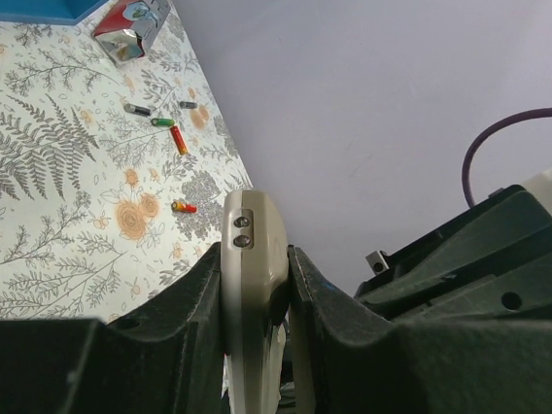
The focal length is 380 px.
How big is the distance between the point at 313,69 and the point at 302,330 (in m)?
0.705

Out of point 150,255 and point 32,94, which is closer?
point 32,94

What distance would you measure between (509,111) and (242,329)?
70.9 cm

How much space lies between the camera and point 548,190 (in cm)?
20.3

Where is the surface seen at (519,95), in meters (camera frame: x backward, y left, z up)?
(-0.649, -0.410, 0.187)

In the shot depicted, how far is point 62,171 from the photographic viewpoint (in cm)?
35.0

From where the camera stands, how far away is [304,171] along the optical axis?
781mm

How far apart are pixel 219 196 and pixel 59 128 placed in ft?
0.942

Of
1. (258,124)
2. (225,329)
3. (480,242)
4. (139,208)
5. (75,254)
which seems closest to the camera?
(225,329)

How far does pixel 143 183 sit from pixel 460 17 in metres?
0.583

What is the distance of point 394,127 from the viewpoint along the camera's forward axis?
716 millimetres

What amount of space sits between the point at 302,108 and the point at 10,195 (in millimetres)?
559

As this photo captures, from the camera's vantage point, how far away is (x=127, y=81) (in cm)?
49.5

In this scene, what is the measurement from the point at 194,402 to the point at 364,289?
15.8 centimetres

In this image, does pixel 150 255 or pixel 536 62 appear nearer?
pixel 150 255

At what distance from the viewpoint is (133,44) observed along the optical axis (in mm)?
467

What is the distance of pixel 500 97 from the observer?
0.658 metres

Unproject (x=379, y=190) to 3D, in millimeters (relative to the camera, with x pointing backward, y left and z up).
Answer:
(-752, -202, 31)

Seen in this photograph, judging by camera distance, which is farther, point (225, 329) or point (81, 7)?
point (81, 7)

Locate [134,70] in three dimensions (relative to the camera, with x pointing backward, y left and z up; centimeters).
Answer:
(-51.9, 19.6, 18.9)

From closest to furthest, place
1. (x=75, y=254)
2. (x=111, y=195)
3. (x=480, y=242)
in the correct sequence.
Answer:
(x=480, y=242) → (x=75, y=254) → (x=111, y=195)

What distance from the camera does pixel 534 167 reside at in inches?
26.45

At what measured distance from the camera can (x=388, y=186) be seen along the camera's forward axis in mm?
745
